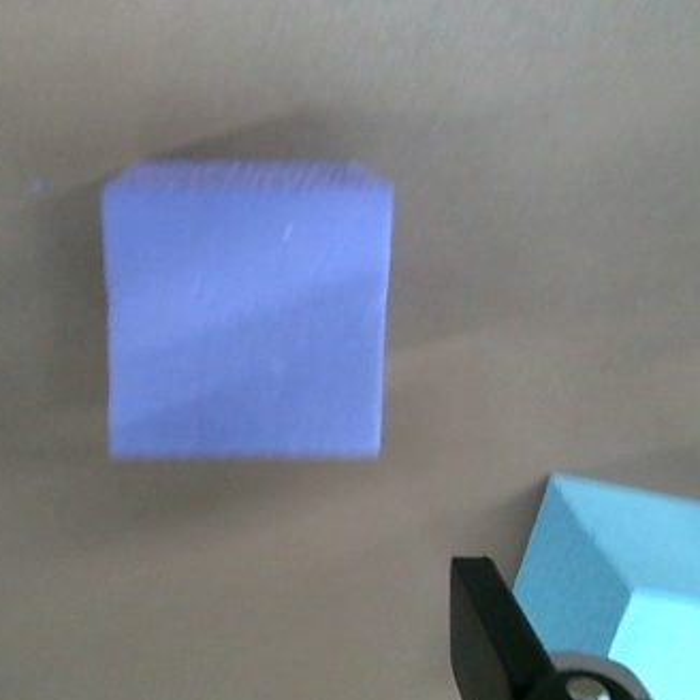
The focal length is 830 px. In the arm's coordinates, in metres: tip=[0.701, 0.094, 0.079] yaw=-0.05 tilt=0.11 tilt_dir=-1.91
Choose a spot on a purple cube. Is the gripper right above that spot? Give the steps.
Purple cube: at (248, 308)
Spot straight below the gripper: (232, 417)
Error right in the picture ≈ 0.008 m
Error up in the picture ≈ 0.047 m
Picture right, in the arm's axes = (cos(yaw), sin(yaw)) = (cos(-0.05), sin(-0.05)) = (0.999, -0.050)
Picture up, in the arm's axes = (-sin(yaw), cos(yaw)) = (0.050, 0.999)
Move = error right × picture right + error up × picture up = 0.008 × (0.999, -0.050) + 0.047 × (0.050, 0.999) = (0.010, 0.047) m
Goal = tip + move = (0.701, 0.094) + (0.010, 0.047) = (0.711, 0.141) m
Distance to move = √(0.010² + 0.047²) = 0.048 m
Lined up (within 0.02 m)? 0.048 ≥ 0.02, so no
